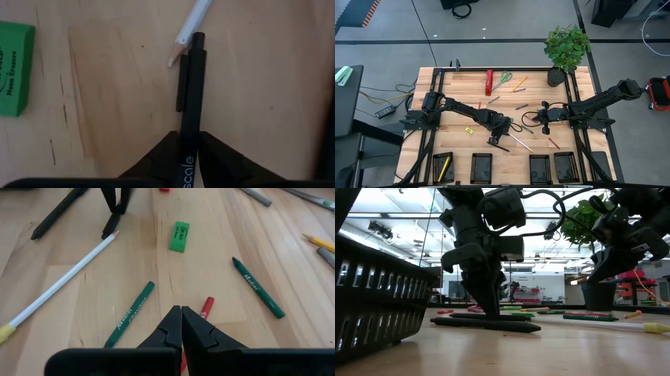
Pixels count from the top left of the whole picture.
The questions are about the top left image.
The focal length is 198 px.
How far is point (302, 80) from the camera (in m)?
0.113
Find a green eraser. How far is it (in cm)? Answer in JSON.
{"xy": [4, 66], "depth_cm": 9.6}
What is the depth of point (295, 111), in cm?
11.3
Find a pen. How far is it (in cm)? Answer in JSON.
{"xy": [190, 101], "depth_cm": 9.9}
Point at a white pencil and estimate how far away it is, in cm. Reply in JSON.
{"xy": [191, 21], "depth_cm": 10.6}
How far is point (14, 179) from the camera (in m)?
0.106
